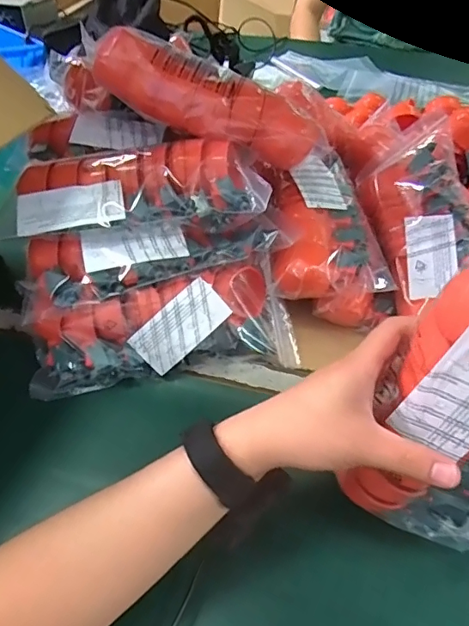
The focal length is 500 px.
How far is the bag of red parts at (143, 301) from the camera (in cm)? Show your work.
Opposite edges: (23, 323), (275, 289)
Actual size ≈ 26.8 cm
Apparent size = √((275 − 23)² + (323 − 289)²) = 254 px
Distance = focal length × actual size / apparent size = 500 × 26.8 / 254 = 52.8 cm
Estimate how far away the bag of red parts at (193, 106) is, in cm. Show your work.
Opposite edges: (94, 49), (315, 147)
Actual size ≈ 24.9 cm
Apparent size = √((315 − 94)² + (147 − 49)²) = 242 px
Distance = focal length × actual size / apparent size = 500 × 24.9 / 242 = 51.4 cm
